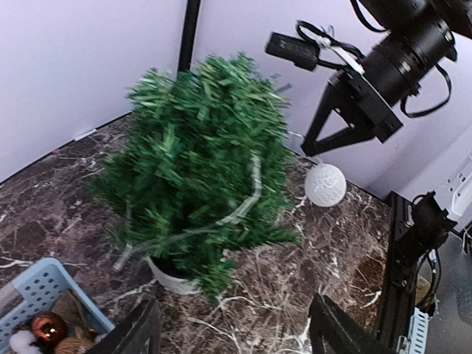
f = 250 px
The hand is nearer to either the white woven ball at (325, 181) or the blue basket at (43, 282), and that one is the white woven ball.
The side-to-side move that centers the gripper on the round white pot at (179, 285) is 6.6 cm left.
The forward distance from the fingertips along the gripper's axis to the round white pot is 15.0 cm.
